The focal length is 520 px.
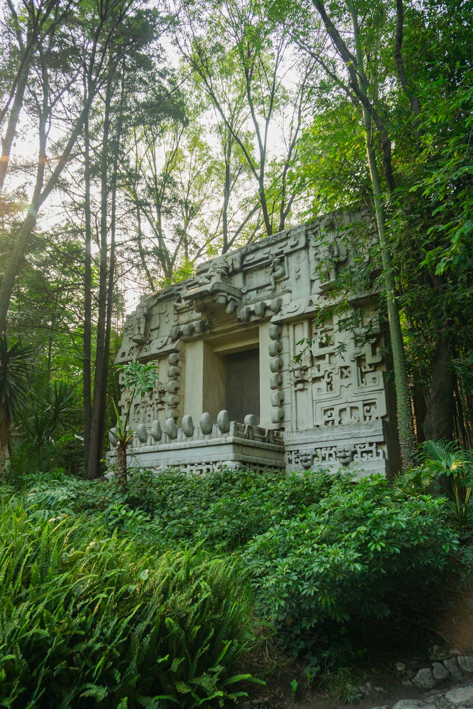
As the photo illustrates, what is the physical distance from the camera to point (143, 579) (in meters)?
3.15

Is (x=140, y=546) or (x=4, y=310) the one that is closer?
(x=140, y=546)

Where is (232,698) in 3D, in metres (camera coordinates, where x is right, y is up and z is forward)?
(-0.03, -1.93, 2.91)

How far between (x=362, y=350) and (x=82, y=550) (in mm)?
6237

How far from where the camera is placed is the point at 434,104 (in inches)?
255

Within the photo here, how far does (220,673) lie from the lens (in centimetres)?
294

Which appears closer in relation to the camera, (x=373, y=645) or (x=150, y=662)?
(x=150, y=662)

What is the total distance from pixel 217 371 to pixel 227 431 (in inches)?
149

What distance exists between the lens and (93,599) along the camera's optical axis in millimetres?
2832

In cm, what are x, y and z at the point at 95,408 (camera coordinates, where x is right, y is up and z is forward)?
(-300, -115, 1108)

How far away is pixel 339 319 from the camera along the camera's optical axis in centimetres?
880

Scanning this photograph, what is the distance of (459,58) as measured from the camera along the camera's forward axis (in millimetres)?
7281

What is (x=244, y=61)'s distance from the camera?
1434 centimetres

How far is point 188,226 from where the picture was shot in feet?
60.7

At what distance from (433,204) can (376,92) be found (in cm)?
215

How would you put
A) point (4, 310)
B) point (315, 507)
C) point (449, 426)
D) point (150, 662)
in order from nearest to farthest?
point (150, 662) → point (315, 507) → point (449, 426) → point (4, 310)

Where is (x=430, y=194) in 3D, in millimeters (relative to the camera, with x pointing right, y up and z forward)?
(2667, 2205, 7145)

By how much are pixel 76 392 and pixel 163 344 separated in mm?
3648

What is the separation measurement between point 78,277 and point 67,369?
15.8 feet

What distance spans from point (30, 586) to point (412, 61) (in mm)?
8527

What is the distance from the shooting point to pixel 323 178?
8.78 metres

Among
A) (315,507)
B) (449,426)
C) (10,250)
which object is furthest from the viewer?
(10,250)

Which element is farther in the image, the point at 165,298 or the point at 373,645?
the point at 165,298
